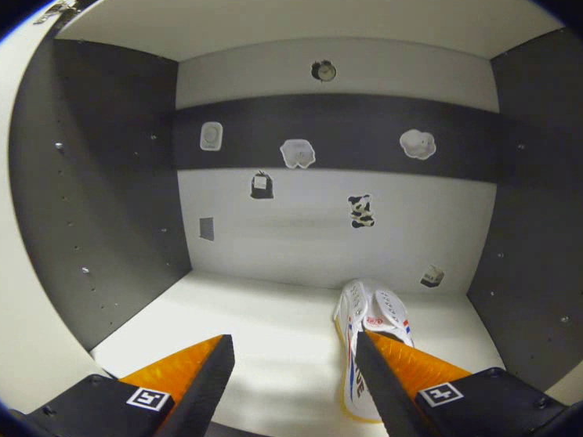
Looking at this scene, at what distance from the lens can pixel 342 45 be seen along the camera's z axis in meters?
0.27

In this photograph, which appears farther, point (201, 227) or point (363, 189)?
point (201, 227)

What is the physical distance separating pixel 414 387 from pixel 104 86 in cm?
40.0

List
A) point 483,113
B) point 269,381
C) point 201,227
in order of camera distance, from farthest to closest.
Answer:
point 201,227 > point 483,113 > point 269,381

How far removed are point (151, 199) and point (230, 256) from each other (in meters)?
0.17

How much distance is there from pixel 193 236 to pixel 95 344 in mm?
267

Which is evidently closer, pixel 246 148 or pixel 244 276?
pixel 246 148

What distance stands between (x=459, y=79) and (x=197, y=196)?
45.3 cm

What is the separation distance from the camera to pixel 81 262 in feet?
0.67

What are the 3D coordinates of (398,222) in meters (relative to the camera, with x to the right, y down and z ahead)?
(0.148, 0.006, 0.327)

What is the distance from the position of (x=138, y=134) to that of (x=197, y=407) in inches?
13.91

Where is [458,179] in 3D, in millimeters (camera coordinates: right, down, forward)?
(228, -62, 285)

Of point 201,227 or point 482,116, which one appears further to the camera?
point 201,227

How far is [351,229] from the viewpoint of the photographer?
1.136 feet

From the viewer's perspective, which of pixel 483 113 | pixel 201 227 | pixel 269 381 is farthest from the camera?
pixel 201 227

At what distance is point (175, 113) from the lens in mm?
346

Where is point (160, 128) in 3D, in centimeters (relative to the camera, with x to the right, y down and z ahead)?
(-20.0, -15.8, 32.5)

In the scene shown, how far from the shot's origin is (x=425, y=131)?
0.28 meters

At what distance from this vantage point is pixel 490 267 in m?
0.27

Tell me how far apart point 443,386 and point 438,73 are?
1.249 ft

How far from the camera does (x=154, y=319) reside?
287 mm

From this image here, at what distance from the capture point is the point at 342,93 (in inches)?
11.46

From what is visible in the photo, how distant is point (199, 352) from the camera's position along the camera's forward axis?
0.366ft
